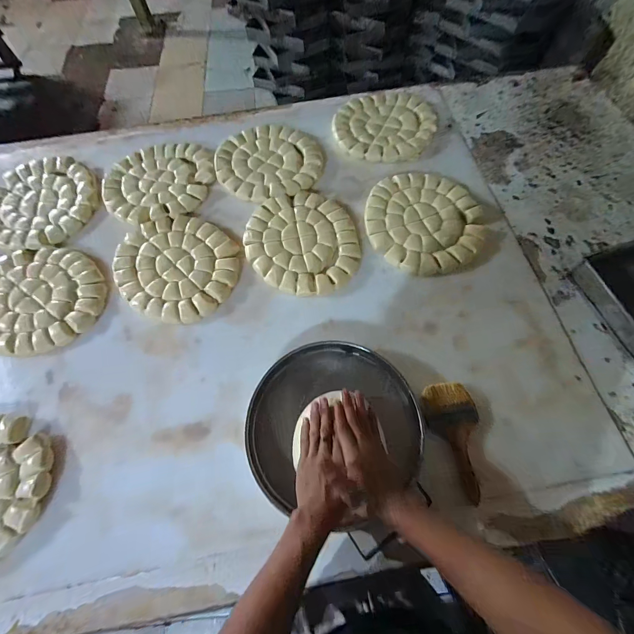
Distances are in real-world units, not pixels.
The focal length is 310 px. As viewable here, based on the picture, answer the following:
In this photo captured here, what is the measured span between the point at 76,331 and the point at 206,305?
0.939ft

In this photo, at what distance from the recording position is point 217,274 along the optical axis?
726mm

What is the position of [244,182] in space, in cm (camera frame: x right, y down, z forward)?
(-19.5, -36.0, 82.3)

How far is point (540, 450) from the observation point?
56.8cm

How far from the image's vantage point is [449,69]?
1778mm

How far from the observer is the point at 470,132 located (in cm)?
91.2

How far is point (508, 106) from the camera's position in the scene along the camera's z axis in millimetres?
933

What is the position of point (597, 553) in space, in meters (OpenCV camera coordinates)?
(0.563, 0.474, 0.619)

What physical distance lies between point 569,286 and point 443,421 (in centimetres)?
44.0

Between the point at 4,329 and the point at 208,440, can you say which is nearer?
the point at 208,440

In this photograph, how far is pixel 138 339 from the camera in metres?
0.676

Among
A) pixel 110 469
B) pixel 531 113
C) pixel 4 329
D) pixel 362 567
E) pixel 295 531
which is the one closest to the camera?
pixel 295 531

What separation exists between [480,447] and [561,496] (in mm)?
148

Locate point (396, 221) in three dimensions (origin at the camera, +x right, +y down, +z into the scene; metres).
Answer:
(0.197, -0.238, 0.765)

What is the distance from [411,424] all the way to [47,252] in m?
0.937

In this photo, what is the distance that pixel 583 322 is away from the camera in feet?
2.182

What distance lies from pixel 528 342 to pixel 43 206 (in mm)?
1241

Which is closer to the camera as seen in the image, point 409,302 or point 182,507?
point 182,507

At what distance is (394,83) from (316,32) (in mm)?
604

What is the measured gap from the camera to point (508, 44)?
1.576 m

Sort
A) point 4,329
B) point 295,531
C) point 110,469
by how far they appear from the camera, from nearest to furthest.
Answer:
point 295,531 < point 110,469 < point 4,329

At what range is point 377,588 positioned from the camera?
23.46 inches

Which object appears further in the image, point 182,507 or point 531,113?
point 531,113
